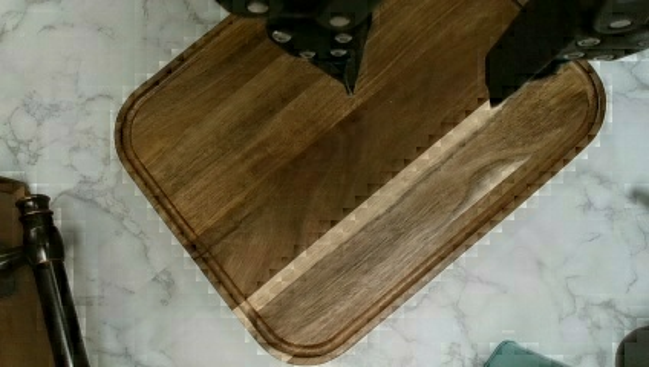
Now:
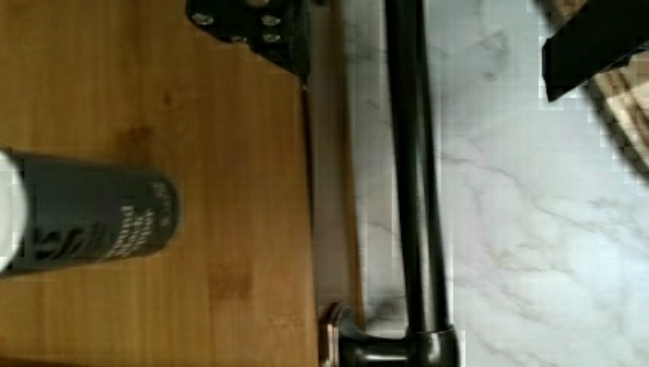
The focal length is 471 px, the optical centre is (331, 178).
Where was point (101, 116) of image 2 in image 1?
out of view
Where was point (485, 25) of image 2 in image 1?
[156, 266]
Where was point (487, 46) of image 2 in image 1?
[160, 281]
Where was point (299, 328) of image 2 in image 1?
out of view
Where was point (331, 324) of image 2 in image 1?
out of view
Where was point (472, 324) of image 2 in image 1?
out of view
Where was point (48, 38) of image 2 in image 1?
out of view
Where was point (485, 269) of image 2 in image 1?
out of view
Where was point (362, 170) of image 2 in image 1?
out of view
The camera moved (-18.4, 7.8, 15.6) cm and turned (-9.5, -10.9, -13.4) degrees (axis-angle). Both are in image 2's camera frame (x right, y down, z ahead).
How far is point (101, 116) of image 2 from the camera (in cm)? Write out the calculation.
Same point in image 1: out of view, so can't triangulate
Estimated depth ≈ 23.1 cm
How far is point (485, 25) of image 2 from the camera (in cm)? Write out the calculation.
Same point in image 1: (156, 266)
Lens distortion: small
Corrected for the turn = (156, 266) rotated by (9.5, 10.9, 13.4) degrees = (247, 155)
Parallax in x = 247 - 485 = -238 px
Pixels from centre = 247 - 331 = -84 px
Depth = (focal length × move right - pixels from centre × move ahead) / parallax = (471 × (-18.4) - (-84) × 15.6) / (-238) = (-8666.4 - (-1310.4)) / (-238) = -7356 / (-238) = 30.9 cm
